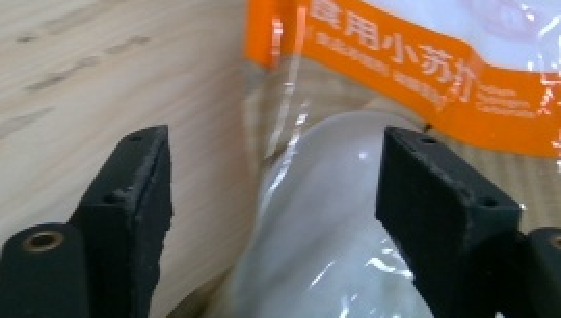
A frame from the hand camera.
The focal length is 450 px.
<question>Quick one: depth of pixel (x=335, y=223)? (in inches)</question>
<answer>5.6</answer>
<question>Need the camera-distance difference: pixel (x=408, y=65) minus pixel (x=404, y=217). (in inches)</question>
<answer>3.3</answer>
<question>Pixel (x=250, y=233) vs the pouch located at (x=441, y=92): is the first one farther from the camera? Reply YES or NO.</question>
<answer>NO.</answer>
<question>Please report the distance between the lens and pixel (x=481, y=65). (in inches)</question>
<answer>7.5</answer>
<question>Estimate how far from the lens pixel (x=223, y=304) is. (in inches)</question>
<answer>4.8</answer>
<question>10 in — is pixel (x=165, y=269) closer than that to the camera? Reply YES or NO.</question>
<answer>YES.</answer>
